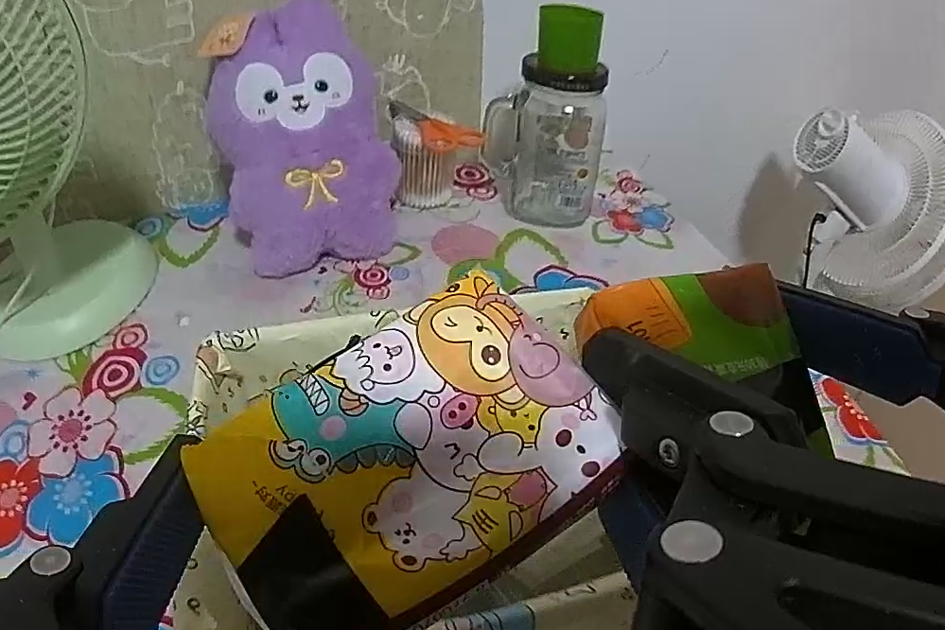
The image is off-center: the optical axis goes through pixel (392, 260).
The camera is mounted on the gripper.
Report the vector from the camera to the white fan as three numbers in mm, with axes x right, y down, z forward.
627, -138, 527
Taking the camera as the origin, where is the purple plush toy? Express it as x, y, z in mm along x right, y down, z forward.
-83, -151, 419
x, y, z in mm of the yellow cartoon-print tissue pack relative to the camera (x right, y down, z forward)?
-2, 33, 96
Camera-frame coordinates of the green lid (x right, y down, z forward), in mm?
126, -201, 402
